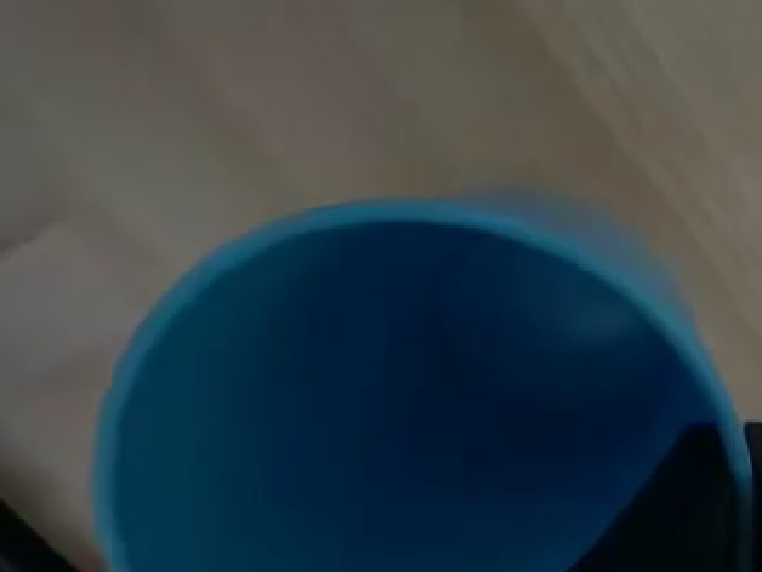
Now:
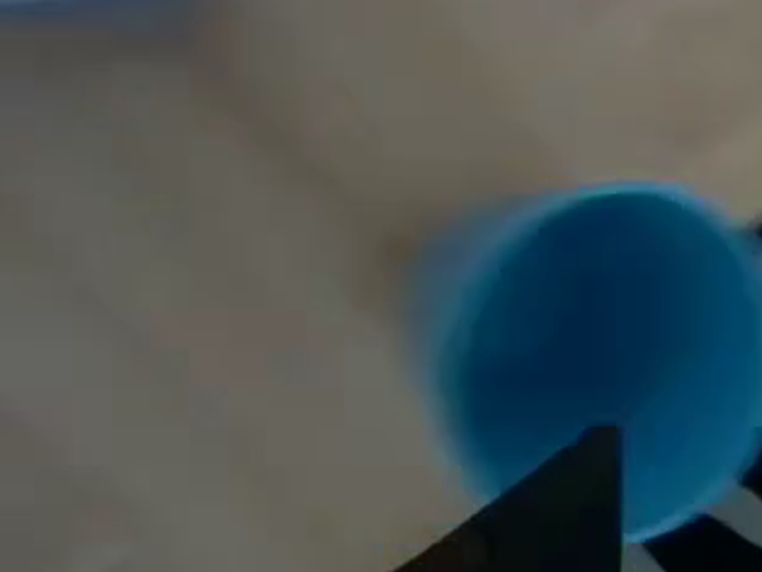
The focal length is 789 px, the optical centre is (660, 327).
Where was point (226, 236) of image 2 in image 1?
[442, 162]
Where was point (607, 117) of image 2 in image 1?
out of view
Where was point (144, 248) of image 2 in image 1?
[352, 169]
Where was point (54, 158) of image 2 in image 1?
[263, 55]
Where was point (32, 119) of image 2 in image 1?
[243, 6]
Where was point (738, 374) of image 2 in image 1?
moved
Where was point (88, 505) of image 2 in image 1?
hidden
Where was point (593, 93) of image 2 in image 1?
out of view
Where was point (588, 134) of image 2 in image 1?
out of view
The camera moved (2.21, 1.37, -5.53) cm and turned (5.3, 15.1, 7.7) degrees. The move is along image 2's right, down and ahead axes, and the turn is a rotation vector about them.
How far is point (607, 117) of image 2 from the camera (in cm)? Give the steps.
In image 1: out of view, so can't triangulate
Depth by eye: about 26.7 cm
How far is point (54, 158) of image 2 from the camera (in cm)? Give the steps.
In image 1: (263, 55)
Lens distortion: too large to triangulate
Depth by eye: about 19.9 cm
